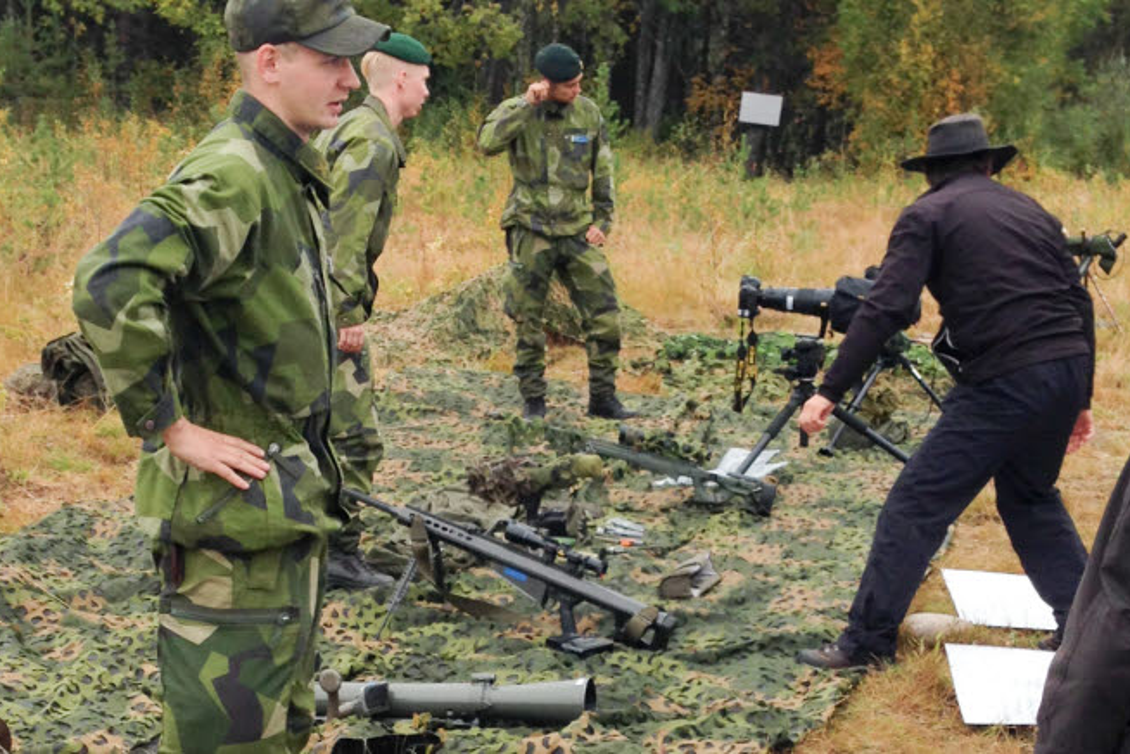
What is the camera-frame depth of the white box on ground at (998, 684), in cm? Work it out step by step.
Edge pixels: (945, 655), (1054, 655)
True size parallel to the image plane ≈ 38.5 cm
Size in pixels = 1054 − 945 = 109 px
Focal length ≈ 1310 px
Depth = focal length × true size / size in pixels = 1310 × 38.5 / 109 = 462.7 cm
